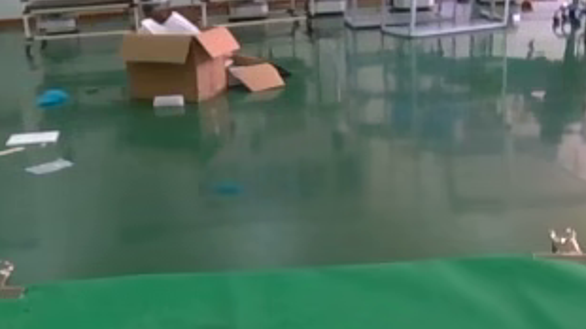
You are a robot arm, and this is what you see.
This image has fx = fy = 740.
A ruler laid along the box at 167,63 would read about 62.3 centimetres.
